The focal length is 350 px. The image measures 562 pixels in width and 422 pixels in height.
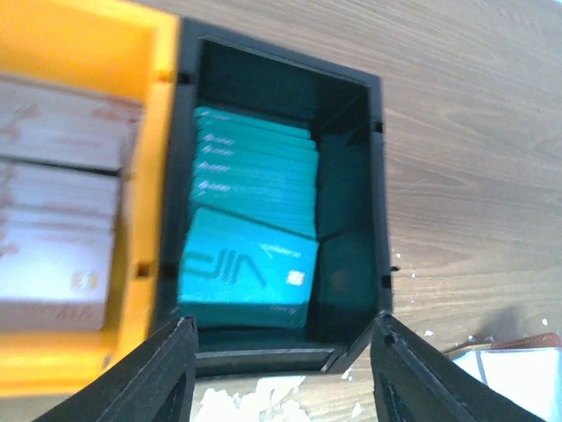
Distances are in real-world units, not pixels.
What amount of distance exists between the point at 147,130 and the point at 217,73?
7.0 centimetres

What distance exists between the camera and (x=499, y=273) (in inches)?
12.96

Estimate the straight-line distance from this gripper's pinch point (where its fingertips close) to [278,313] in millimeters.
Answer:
136

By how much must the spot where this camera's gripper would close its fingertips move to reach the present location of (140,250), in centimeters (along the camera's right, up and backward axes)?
(-5.7, 2.0, -4.5)

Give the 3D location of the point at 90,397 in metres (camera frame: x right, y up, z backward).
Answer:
(-0.031, -0.030, -0.056)

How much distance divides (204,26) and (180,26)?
12 millimetres

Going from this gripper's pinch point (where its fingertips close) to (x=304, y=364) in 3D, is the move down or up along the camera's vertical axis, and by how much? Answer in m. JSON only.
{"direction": "down", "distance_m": 0.053}

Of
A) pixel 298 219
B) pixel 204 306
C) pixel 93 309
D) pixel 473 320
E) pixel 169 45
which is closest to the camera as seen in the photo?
pixel 169 45

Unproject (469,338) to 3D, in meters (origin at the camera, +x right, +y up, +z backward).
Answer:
(0.166, -0.109, -0.299)

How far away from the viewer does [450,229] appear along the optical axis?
316mm

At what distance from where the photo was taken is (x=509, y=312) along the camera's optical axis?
32.5cm

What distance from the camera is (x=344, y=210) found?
0.22m

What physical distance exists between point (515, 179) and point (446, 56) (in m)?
0.15

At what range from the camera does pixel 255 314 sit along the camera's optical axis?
221 mm

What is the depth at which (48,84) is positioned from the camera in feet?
0.65

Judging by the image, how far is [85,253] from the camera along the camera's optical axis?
0.603ft

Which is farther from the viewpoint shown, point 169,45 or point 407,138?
point 407,138

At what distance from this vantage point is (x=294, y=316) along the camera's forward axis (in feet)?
0.76

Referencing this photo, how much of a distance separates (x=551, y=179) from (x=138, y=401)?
47.8cm

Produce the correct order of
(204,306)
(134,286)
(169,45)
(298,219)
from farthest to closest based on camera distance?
(298,219)
(204,306)
(169,45)
(134,286)

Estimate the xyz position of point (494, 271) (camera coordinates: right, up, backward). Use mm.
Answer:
(207, -54, -328)

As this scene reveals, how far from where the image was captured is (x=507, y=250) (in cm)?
34.0

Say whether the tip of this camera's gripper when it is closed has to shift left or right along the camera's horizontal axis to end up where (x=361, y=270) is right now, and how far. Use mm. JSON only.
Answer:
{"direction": "right", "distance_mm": 45}

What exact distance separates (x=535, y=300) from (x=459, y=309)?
10.6 cm

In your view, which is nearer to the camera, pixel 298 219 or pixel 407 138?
pixel 298 219

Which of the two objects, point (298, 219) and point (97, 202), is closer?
point (97, 202)

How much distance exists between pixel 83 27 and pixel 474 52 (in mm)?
395
